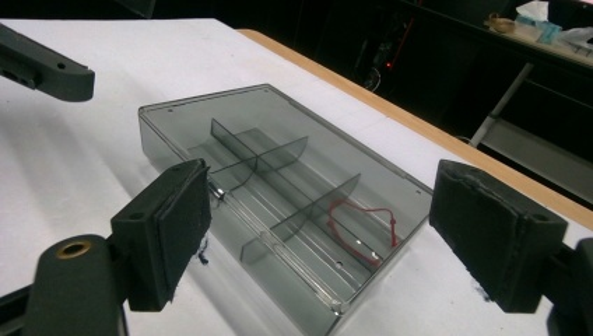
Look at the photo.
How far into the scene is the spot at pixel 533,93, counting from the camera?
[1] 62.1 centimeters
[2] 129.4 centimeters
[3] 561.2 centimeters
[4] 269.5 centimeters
2
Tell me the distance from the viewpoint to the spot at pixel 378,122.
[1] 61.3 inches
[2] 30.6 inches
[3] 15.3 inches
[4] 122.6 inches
3
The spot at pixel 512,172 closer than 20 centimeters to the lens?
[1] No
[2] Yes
1
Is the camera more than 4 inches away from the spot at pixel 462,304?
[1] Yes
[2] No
1
